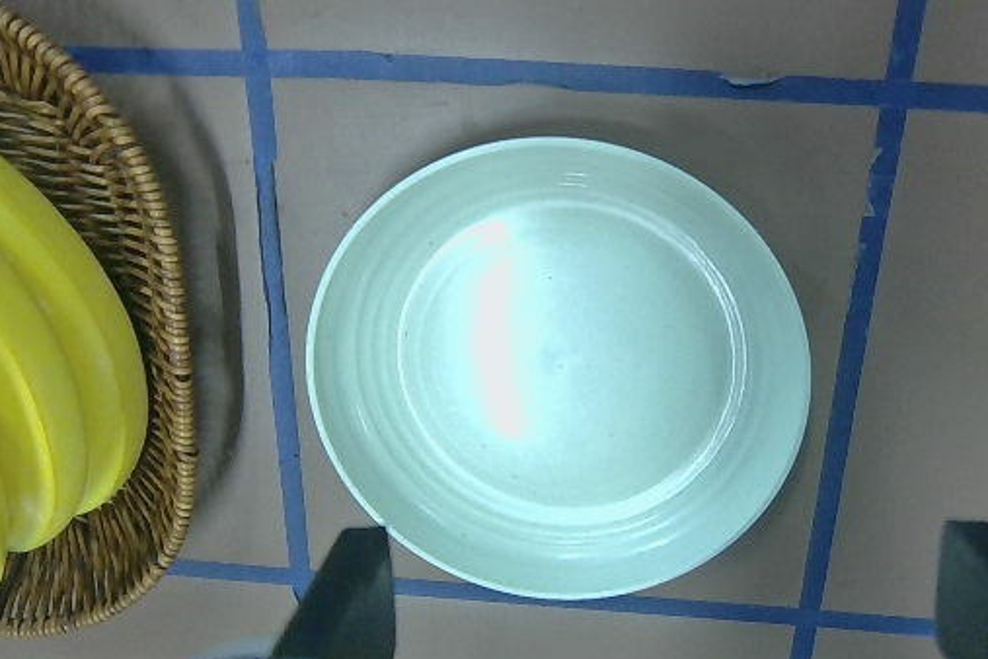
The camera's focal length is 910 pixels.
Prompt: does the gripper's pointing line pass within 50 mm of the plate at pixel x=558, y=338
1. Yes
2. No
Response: 1

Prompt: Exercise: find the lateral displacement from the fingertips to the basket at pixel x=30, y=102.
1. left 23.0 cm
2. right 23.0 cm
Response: 1

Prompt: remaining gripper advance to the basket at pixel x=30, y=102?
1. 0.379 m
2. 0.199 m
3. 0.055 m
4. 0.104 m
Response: 2

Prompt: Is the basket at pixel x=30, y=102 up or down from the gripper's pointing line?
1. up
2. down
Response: 1

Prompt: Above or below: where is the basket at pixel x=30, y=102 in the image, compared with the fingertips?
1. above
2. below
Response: 1

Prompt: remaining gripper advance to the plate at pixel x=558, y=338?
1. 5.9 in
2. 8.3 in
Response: 2

